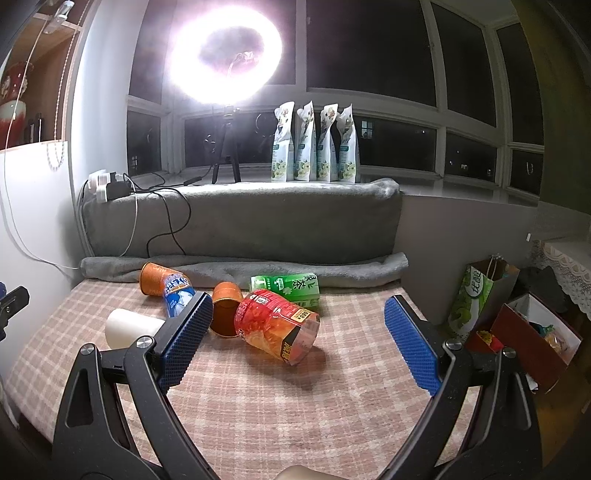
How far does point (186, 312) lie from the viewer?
0.289 ft

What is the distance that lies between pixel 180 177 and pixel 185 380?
1074 mm

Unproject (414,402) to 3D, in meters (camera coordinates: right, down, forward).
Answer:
(0.143, 0.205, 0.191)

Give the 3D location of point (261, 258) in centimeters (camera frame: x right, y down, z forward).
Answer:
(-7.6, 5.4, 48.6)

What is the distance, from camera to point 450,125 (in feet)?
3.561

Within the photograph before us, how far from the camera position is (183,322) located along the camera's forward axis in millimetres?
82

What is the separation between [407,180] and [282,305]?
4.016ft

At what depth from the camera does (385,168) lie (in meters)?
1.197

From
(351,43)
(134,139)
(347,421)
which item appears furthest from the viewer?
(351,43)

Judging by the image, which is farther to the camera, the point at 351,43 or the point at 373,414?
the point at 351,43

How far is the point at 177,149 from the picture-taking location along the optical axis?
1.068 meters

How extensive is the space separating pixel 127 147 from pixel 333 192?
898mm

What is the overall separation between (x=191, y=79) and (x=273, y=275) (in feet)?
1.642

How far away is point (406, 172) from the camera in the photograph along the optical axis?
1.203m

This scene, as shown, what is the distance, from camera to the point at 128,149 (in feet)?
2.445

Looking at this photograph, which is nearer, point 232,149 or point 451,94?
point 232,149

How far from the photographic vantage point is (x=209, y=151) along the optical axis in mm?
1146

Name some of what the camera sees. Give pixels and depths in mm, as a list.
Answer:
- red cut bottle [275, 327]: 257 mm
- green carton [286, 288]: 366 mm
